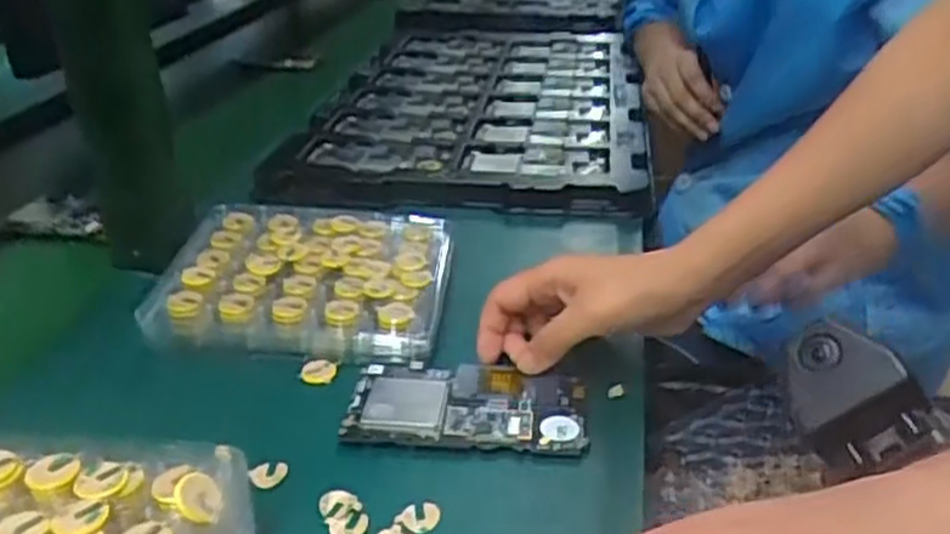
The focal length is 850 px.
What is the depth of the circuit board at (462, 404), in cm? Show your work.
Edge pixels: (349, 404), (585, 419)
True size ≈ 12.7 cm
Size in the image = √((585 − 349)² + (419 − 404)²) = 236 px
Depth = focal length × true size / size in the image = 850 × 12.7 / 236 = 45.7 cm
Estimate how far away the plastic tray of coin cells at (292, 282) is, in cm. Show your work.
Edge pixels: (144, 298), (441, 320)
True size ≈ 19.4 cm
Size in the image = √((441 − 144)² + (320 − 298)²) = 298 px
Depth = focal length × true size / size in the image = 850 × 19.4 / 298 = 55.3 cm
